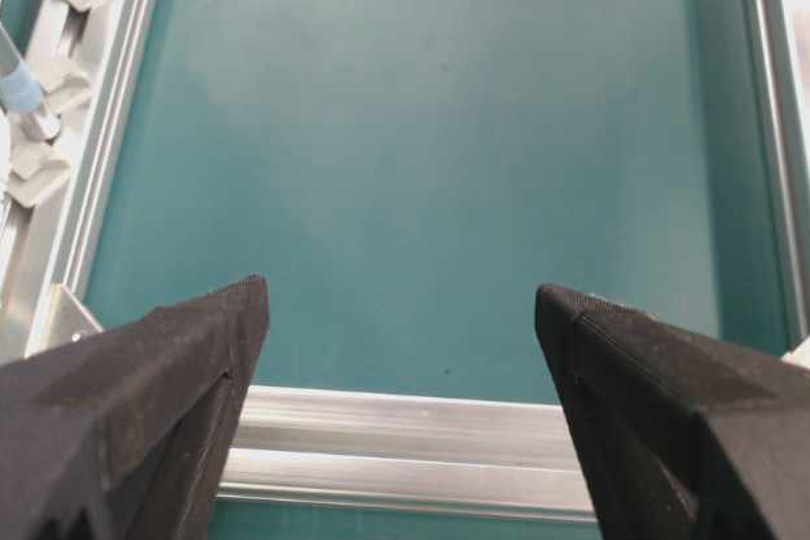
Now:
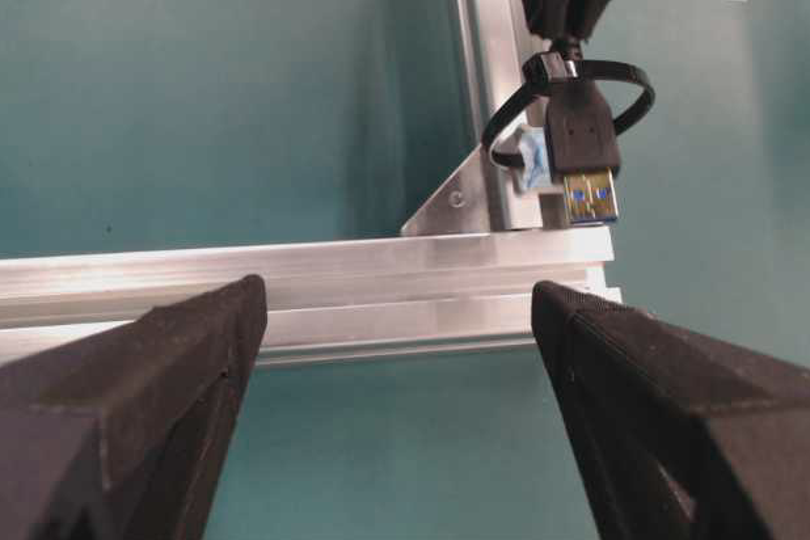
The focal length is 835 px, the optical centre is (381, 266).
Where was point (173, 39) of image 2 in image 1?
[510, 204]
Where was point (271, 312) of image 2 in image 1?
hidden
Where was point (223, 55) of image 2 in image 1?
[554, 222]
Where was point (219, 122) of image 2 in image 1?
[549, 283]
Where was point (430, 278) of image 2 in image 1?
hidden
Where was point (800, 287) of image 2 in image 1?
out of view
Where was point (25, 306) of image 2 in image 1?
[387, 439]
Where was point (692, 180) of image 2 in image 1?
out of view
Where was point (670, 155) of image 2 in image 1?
out of view
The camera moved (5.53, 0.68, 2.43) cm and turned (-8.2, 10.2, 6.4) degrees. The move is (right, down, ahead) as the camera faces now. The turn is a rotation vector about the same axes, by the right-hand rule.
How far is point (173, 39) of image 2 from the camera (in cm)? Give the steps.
Same point in image 1: (510, 204)
Lens distortion: small
Without the rotation = (510, 204) rotated by (8.2, -10.2, -6.4) degrees = (347, 77)
Parallax in x = 347 - 173 = 174 px
Pixels from centre = 347 - 381 = -34 px
Depth = (focal length * move right - pixels from centre * move ahead) / parallax = (835 * 5.53 - (-34) * 2.43) / 174 = (4617.55 - (-82.62)) / 174 = 4700.17 / 174 = 27.0 cm
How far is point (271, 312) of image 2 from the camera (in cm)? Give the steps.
Same point in image 1: hidden, so can't triangulate
Estimated depth ≈ 22.3 cm
